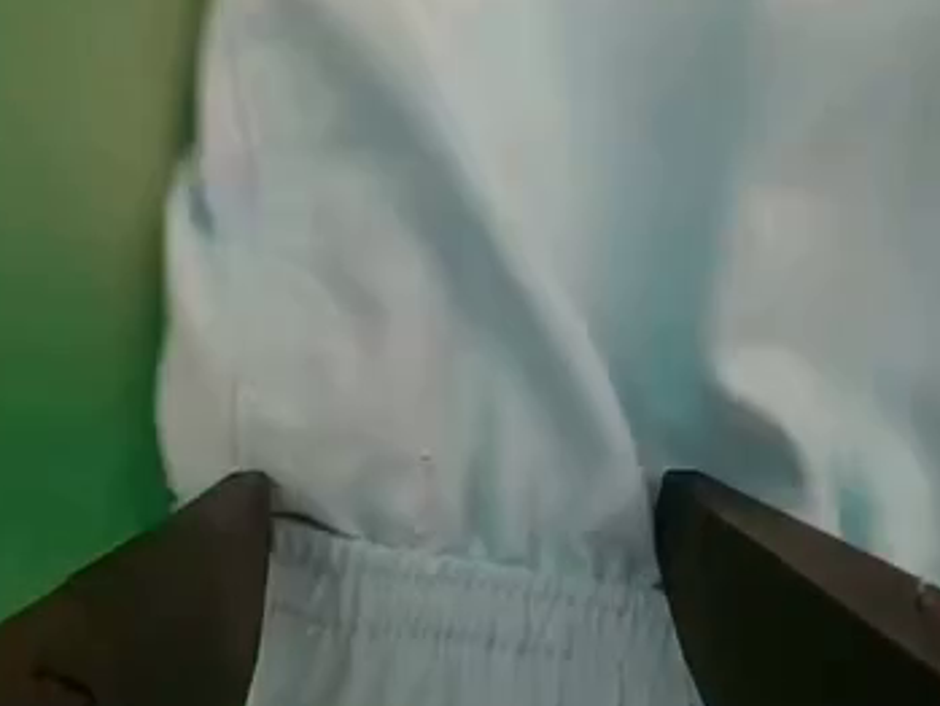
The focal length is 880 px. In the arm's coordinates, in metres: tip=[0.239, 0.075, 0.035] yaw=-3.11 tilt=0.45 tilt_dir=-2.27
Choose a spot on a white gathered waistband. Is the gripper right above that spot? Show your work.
White gathered waistband: pixel (448, 691)
Where the gripper would land: (475, 520)
Offset right in the image ~ -0.004 m
Offset up in the image ~ -0.022 m
Image right, in the arm's axes = (cos(yaw), sin(yaw)) = (cos(-3.11), sin(-3.11)) = (-1.000, -0.032)
Image up, in the arm's axes = (-sin(yaw), cos(yaw)) = (0.032, -1.000)
Move = offset right * image right + offset up * image up = -0.004 * (-1.000, -0.032) + (-0.022) * (0.032, -1.000) = (0.003, 0.022) m
Goal = tip + move = (0.239, 0.075) + (0.003, 0.022) = (0.242, 0.097) m
Distance to move = sqrt(0.003**2 + 0.022**2) = 0.022 m
Lined up (within 0.02 m)? 0.022 >= 0.02, so no
